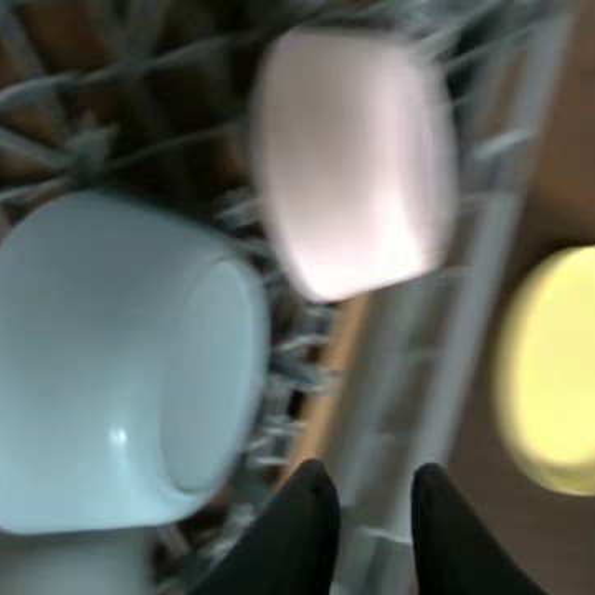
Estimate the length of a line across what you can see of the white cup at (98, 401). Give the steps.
Physical size ≈ 10.6 cm
Edges: (70, 530), (142, 205)
Size in pixels = √((142 − 70)² + (530 − 205)²) = 333 px
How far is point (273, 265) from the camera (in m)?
0.280
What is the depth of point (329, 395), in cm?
28.6
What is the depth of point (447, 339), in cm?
23.9
